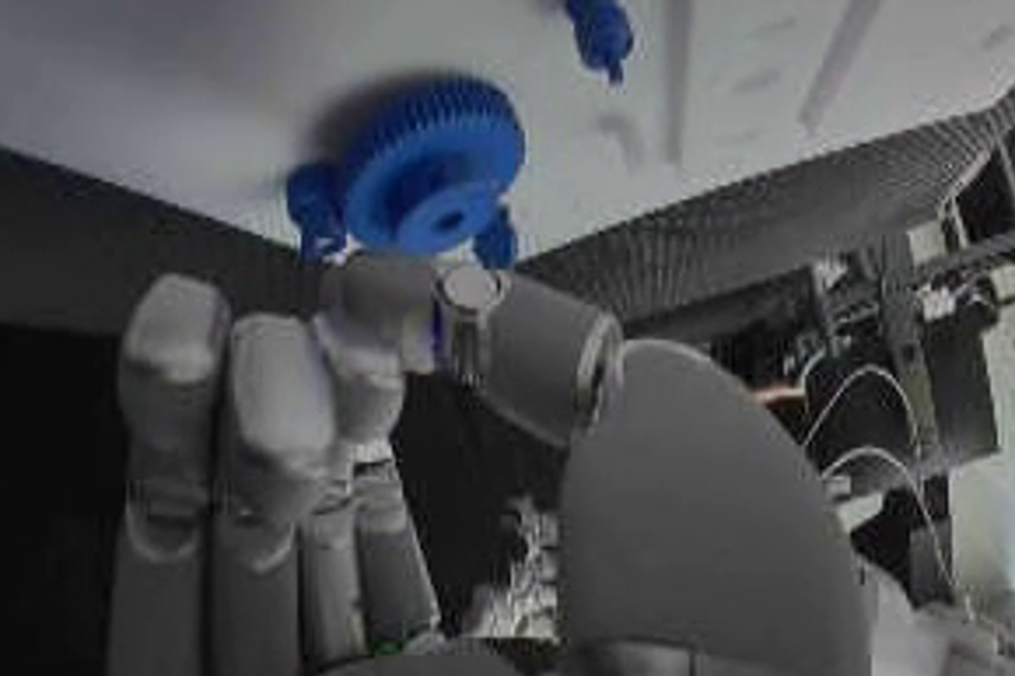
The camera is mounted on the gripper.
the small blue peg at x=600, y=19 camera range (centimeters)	9
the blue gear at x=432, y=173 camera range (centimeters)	13
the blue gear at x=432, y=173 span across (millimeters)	56
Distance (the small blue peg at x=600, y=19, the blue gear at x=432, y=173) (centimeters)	6
